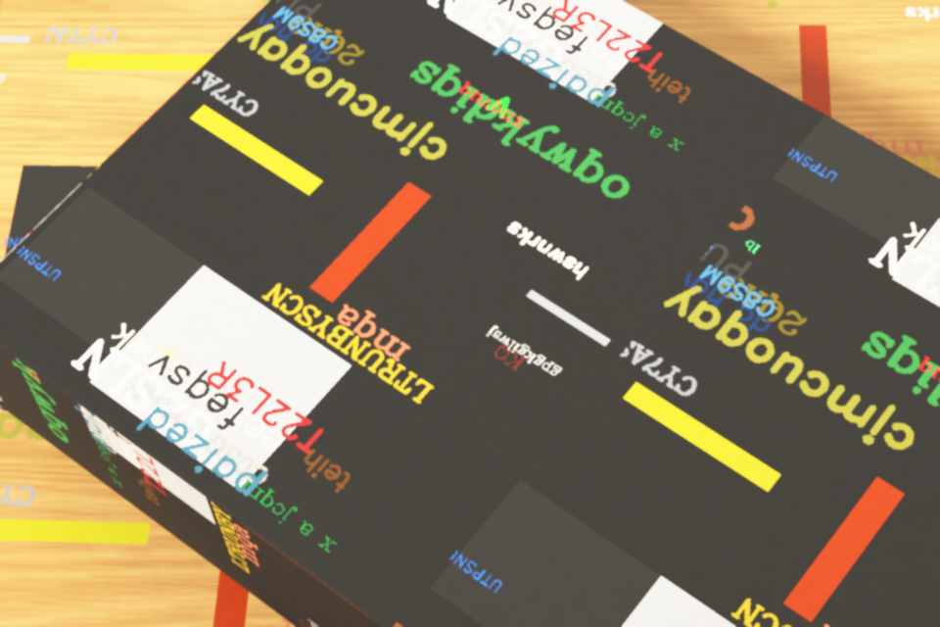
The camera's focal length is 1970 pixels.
<question>Out of point column 879, row 107 and point column 442, row 450, which one is the farther away?</question>
<answer>Point column 879, row 107</answer>
<question>Out of point column 746, row 57 and point column 676, row 516, which one is the farther away?</question>
<answer>Point column 746, row 57</answer>
<question>distance camera point column 356, row 253
Give it in cm. A rough figure will do.</question>
<answer>54 centimeters</answer>
